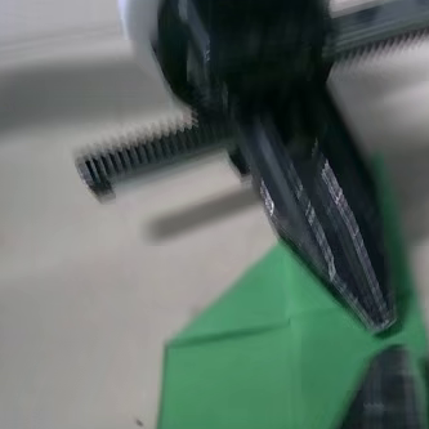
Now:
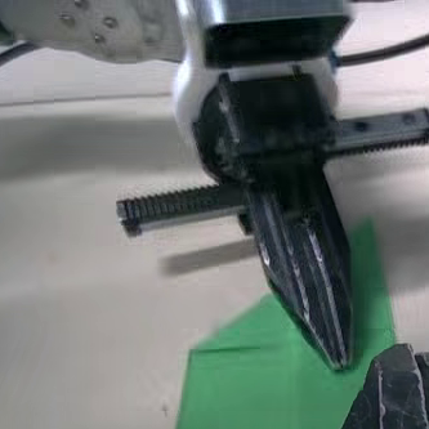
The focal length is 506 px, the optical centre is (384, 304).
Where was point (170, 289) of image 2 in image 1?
[151, 261]
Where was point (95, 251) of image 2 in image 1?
[59, 225]
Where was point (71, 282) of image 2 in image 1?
[33, 266]
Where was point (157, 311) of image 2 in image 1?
[138, 290]
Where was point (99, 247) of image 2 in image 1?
[63, 220]
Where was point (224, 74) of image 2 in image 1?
out of view
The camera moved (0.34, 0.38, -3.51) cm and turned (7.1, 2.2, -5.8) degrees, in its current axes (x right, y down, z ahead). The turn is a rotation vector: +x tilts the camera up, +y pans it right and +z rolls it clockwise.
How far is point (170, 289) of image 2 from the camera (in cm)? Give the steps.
In image 1: (151, 261)
Lens distortion: small
With the camera's turn undone = (151, 261) rotated by (-7.1, -2.2, 5.8) degrees = (131, 299)
Disparity in x = 131 - 170 = -39 px
Pixels from centre = 131 - 384 = -253 px
Depth = (focal length * move right - pixels from centre * move ahead) / disparity = (506 * 0.34 - (-253) * (-3.51)) / (-39) = (172.04 - 888.03) / (-39) = -715.99 / (-39) = 18.4 cm
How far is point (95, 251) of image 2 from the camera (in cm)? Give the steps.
In image 1: (59, 225)
Lens distortion: too large to triangulate
Estimated depth ~ 19.5 cm
